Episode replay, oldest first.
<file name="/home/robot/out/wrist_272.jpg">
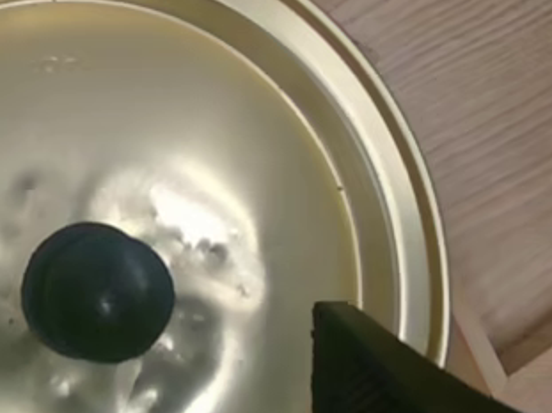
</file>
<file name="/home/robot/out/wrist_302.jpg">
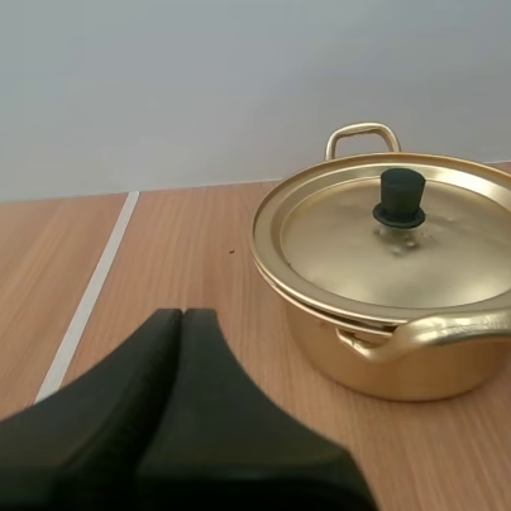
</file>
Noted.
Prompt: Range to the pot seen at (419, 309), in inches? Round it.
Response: 8 inches

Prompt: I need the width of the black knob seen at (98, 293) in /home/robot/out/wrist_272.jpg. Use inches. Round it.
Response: 1 inch

